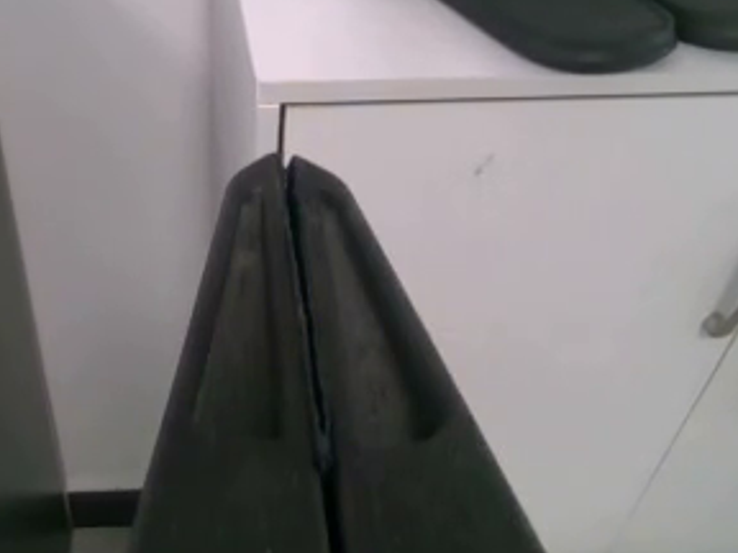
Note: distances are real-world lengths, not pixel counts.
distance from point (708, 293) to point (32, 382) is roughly 52.5 centimeters
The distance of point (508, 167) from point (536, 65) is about 4.3 centimeters.
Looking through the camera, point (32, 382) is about 69.5 centimeters away.
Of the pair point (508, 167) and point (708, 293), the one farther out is point (708, 293).
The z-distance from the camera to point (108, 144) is 58.6 centimeters.
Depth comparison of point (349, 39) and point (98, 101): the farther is point (98, 101).
